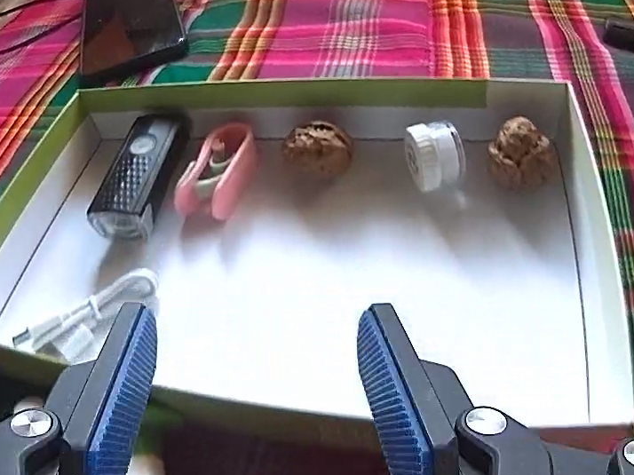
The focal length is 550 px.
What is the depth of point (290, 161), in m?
0.229
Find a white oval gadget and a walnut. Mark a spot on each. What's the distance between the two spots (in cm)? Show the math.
White oval gadget: pixel (431, 143), depth ≈ 20.4 cm
Walnut: pixel (524, 155), depth ≈ 19.1 cm
Difference across the image ≈ 3.5 cm
Depth difference = 20.4 − 19.1 = 1.3 cm
Distance = √(difference across the image² + depth difference²) = √(3.5² + 1.3²) = 3.7 cm
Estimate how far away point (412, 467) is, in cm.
7.5
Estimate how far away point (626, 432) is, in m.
0.107
